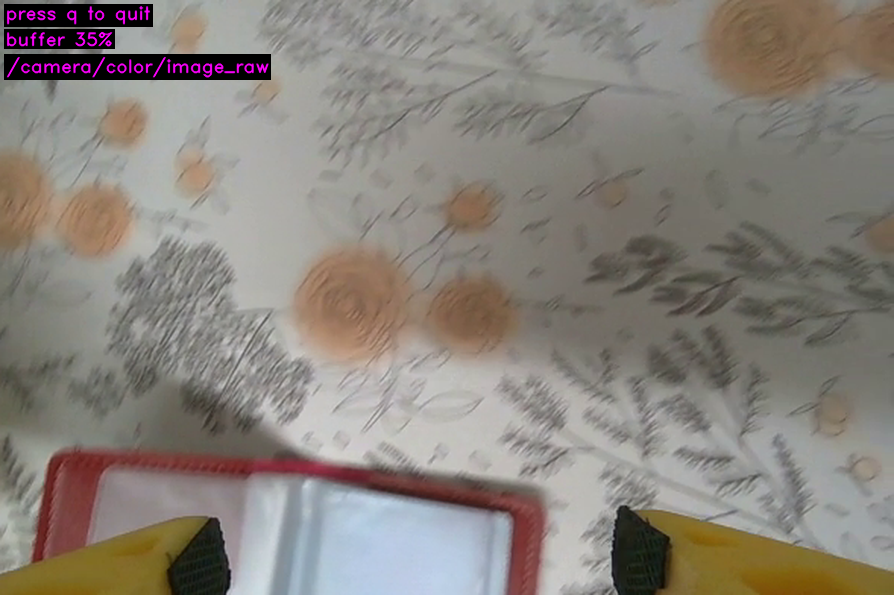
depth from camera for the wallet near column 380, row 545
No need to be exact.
19 cm
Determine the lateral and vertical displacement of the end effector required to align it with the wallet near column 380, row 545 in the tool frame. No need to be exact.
left 1 cm, down 8 cm
